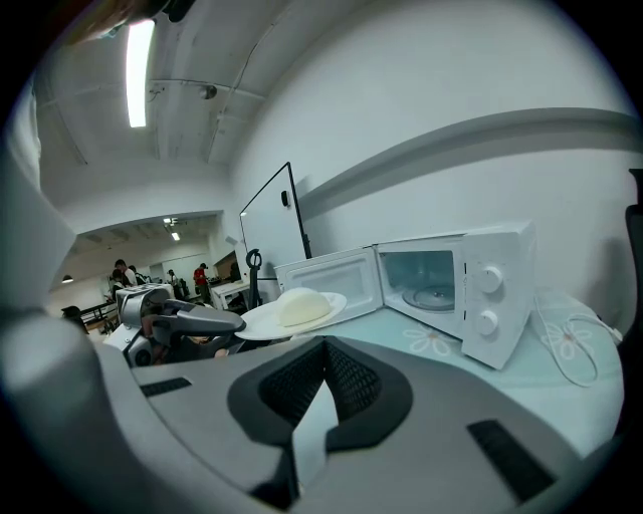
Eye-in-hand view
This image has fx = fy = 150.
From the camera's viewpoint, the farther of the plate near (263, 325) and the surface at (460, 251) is the surface at (460, 251).
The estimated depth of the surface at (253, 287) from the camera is 1.155 meters.
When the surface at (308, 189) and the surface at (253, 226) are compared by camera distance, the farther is the surface at (253, 226).
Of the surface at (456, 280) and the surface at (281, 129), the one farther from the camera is the surface at (281, 129).
